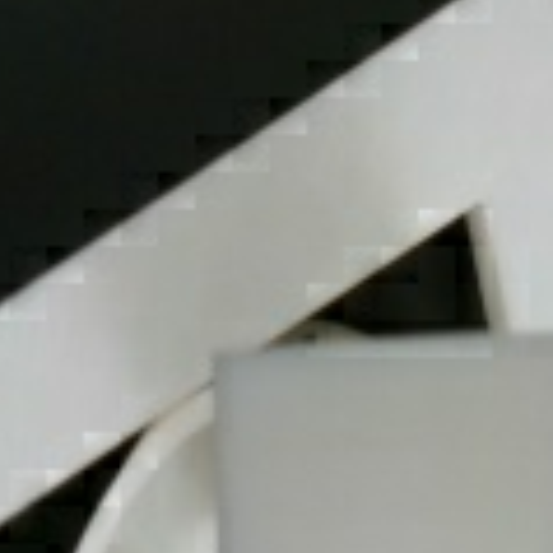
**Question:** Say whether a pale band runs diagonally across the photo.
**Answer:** Yes, a pale band runs diagonally across it.

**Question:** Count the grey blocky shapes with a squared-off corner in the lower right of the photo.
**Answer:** One

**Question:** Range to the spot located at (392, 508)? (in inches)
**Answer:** 3.0 inches

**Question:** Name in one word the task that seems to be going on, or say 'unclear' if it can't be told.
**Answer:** Unclear

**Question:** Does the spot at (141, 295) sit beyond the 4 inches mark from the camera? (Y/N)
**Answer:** Y

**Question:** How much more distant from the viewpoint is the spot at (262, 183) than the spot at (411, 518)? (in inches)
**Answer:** 2.2 inches

